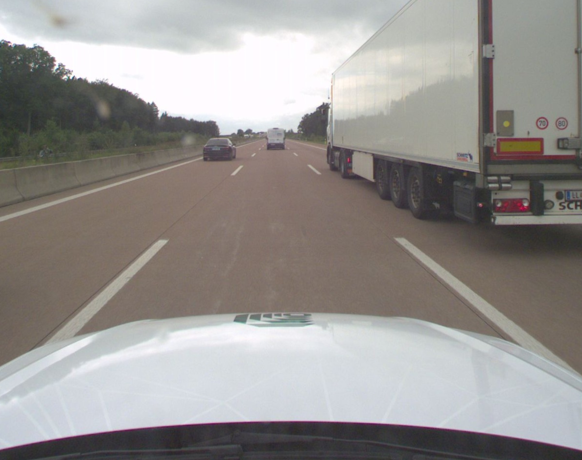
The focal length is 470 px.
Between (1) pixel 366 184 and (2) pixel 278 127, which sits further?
(2) pixel 278 127

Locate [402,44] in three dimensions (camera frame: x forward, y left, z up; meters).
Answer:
(8.67, -2.14, 3.46)

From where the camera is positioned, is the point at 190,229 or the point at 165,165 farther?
the point at 165,165

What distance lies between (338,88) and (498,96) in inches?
482

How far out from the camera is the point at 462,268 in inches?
222

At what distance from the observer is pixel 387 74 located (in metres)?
9.78

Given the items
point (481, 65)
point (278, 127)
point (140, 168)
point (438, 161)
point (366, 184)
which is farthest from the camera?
point (278, 127)

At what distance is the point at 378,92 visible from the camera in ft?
35.0

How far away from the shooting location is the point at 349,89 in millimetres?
14671

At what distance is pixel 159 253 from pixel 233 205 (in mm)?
4298

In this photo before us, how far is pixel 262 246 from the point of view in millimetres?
6716

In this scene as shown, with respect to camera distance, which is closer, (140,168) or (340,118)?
(340,118)

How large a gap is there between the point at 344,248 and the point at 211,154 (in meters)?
21.9

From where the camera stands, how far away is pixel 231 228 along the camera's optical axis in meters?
7.99

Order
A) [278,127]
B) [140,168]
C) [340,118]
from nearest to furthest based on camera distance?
[340,118]
[140,168]
[278,127]

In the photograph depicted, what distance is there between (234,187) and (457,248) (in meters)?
8.65

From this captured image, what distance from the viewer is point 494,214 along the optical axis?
5628mm

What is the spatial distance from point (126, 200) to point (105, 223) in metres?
3.12

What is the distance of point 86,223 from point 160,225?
1.40 metres

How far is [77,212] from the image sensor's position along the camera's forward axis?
9.76m

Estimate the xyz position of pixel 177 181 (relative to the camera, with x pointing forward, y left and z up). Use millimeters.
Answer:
(16500, 3986, 1682)

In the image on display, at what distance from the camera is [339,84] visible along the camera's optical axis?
55.1 feet

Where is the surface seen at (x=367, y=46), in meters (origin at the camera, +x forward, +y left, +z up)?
(11.69, -2.00, 4.62)
